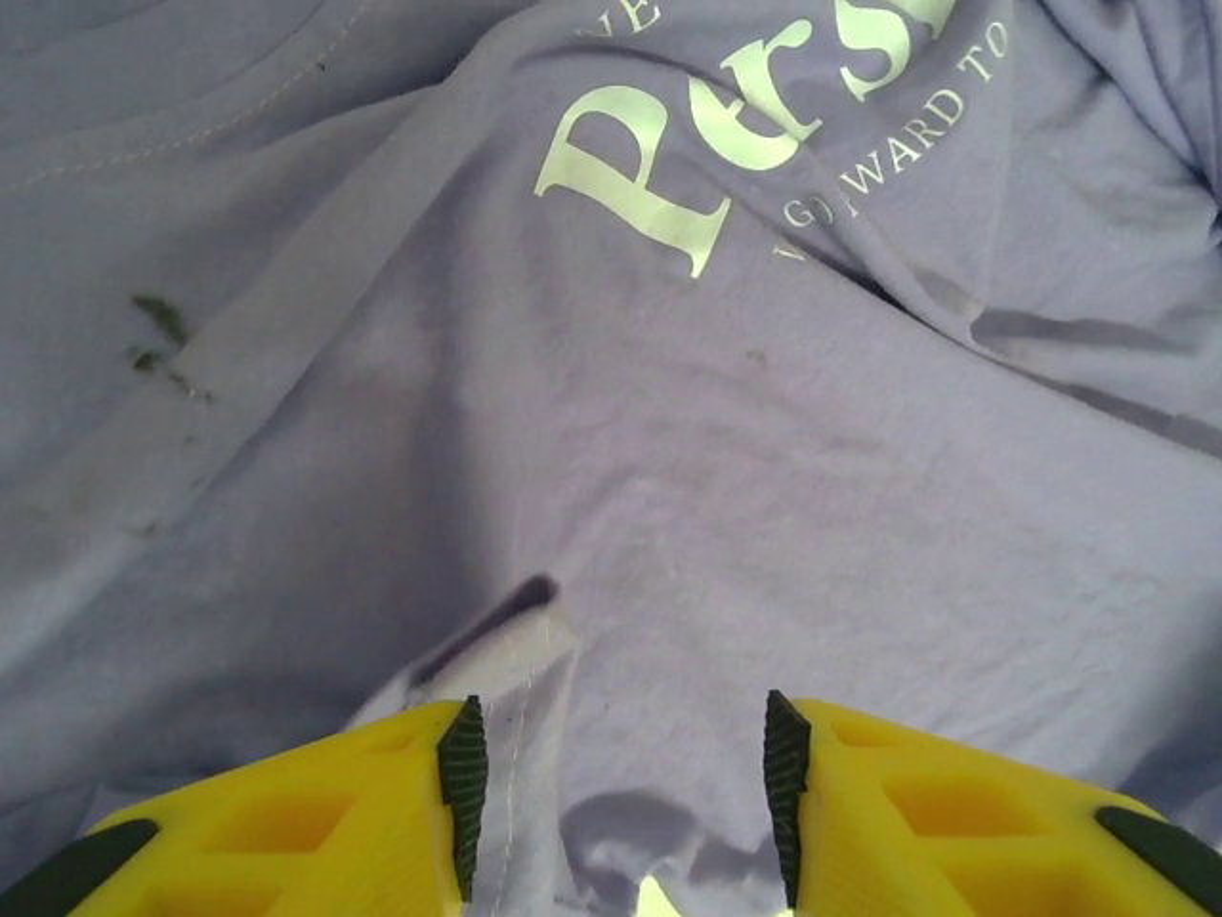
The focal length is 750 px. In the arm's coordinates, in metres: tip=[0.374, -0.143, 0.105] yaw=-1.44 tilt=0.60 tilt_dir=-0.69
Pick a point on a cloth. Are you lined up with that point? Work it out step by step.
Cloth: pixel (764, 480)
Going straight down, the gripper lands at: (454, 597)
Offset right in the image ~ 0.085 m
Offset up in the image ~ 0.022 m
Image right, in the arm's axes = (cos(yaw), sin(yaw)) = (cos(-1.44), sin(-1.44)) = (0.130, -0.991)
Image up, in the arm's axes = (-sin(yaw), cos(yaw)) = (0.991, 0.130)
Move = offset right * image right + offset up * image up = 0.085 * (0.130, -0.991) + 0.022 * (0.991, 0.130) = (0.033, -0.081) m
Target = tip + move = (0.374, -0.143) + (0.033, -0.081) = (0.407, -0.224) m
Length of the move = sqrt(0.033**2 + (-0.081)**2) = 0.087 m
Lined up (within 0.02 m)? 0.087 >= 0.02, so no
